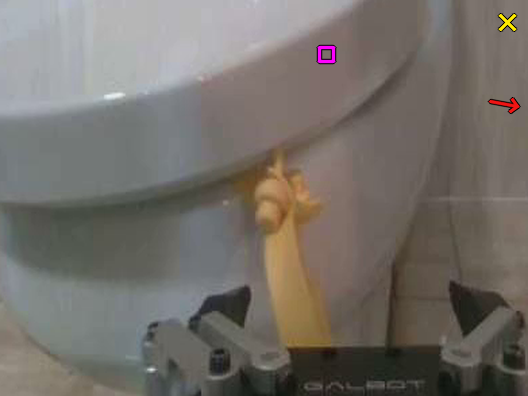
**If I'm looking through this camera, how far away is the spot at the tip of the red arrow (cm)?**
The camera is 75.5 cm from the spot at the tip of the red arrow.

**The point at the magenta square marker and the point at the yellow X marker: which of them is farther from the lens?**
Farther: the point at the yellow X marker

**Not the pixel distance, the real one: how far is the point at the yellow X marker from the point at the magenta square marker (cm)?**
Straight line: 68.8 cm.

